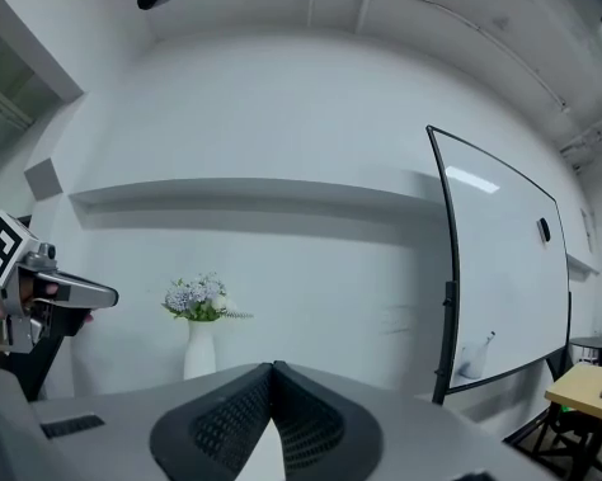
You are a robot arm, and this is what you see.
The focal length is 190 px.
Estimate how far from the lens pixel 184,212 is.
30.0 in
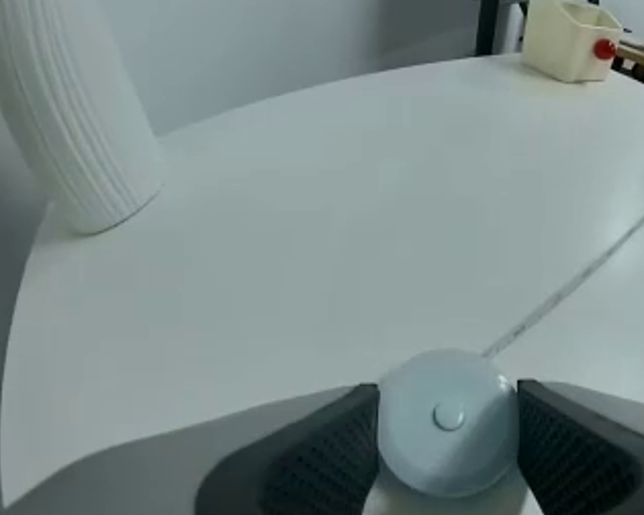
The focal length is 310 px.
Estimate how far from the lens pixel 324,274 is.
6.2 in
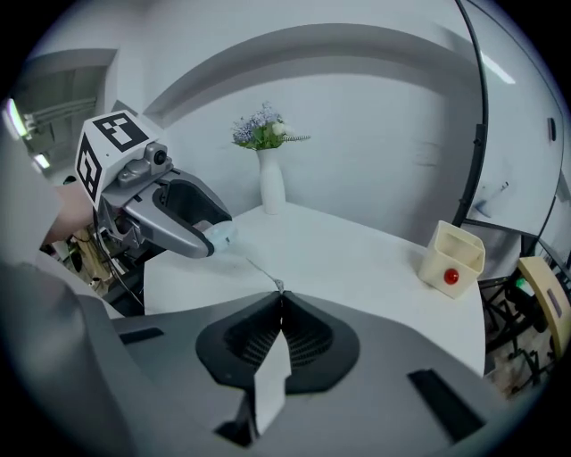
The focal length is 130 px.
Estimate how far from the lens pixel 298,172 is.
26.0 in
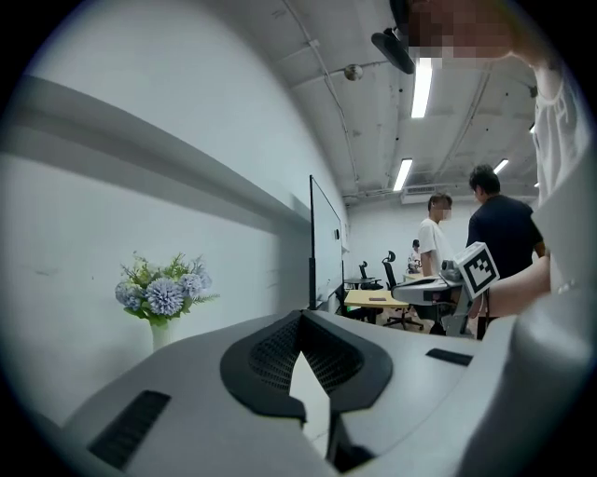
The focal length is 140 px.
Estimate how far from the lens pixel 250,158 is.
24.2 in
